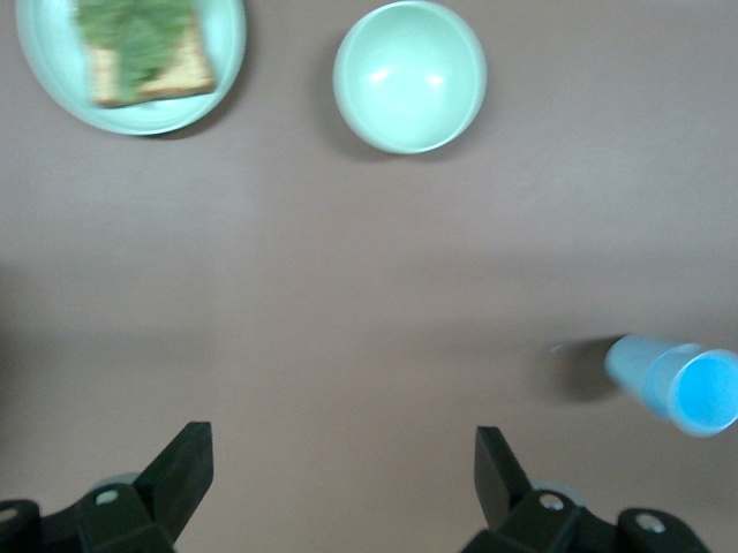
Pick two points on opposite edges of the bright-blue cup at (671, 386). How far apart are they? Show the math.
True size ≈ 7.9 cm
Edge pixels: (667, 418), (678, 342)
Size in the image = sqrt((678 - 667)^2 + (418 - 342)^2) = 77 px
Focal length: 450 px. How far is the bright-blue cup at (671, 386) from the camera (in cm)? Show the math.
Distance from the camera = focal length * true size / size in the image = 450 * 7.9 / 77 = 46.2 cm
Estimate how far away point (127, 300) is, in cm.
47.7
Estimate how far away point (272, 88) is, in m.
0.456
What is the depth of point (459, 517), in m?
0.543
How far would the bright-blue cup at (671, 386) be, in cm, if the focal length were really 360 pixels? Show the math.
Distance from the camera = focal length * true size / size in the image = 360 * 7.9 / 77 = 36.9 cm
